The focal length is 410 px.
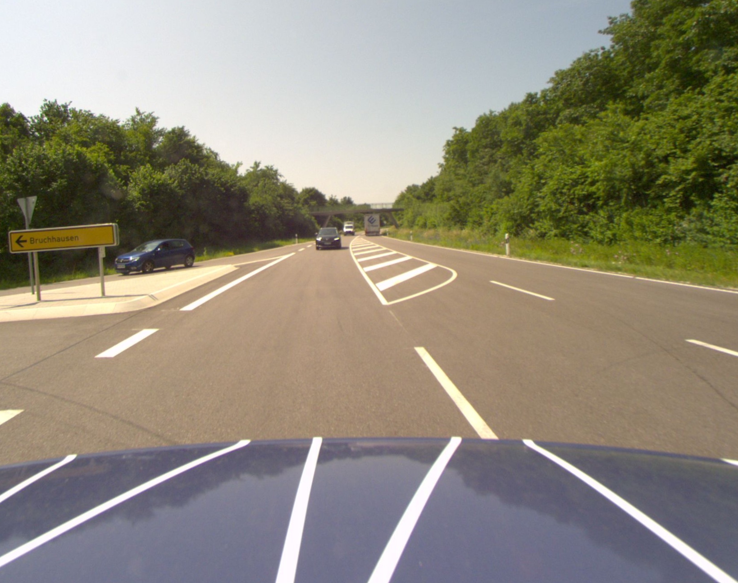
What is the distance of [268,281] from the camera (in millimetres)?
13154

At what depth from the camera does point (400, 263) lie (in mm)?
18501

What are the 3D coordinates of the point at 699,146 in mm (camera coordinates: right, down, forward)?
(12358, -5594, 16637)

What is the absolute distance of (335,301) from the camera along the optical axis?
31.0 feet

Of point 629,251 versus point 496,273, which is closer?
point 496,273

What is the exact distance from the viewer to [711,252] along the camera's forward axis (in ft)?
46.0

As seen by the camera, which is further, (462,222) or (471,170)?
(471,170)

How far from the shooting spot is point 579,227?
74.8 ft

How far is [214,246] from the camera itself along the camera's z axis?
34.5 m

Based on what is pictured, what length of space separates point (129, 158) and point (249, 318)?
33551mm

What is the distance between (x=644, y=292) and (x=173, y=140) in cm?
4317

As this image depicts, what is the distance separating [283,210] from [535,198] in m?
36.0

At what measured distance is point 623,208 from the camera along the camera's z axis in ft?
66.8

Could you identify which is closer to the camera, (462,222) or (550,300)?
(550,300)

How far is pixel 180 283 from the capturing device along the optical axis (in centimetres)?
1200

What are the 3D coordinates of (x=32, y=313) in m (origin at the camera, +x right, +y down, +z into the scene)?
(-7.20, 0.50, 8.04)

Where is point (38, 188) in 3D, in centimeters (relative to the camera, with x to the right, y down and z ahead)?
(-1710, -523, 1868)

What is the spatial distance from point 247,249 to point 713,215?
28.0 m

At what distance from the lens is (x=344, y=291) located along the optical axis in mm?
11036

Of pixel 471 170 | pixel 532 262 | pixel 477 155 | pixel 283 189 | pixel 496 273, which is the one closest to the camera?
pixel 496 273

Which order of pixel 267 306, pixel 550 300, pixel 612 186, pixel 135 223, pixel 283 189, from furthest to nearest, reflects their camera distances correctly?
1. pixel 283 189
2. pixel 135 223
3. pixel 612 186
4. pixel 550 300
5. pixel 267 306

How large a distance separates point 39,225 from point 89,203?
3.26 metres

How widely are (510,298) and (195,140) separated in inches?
1762
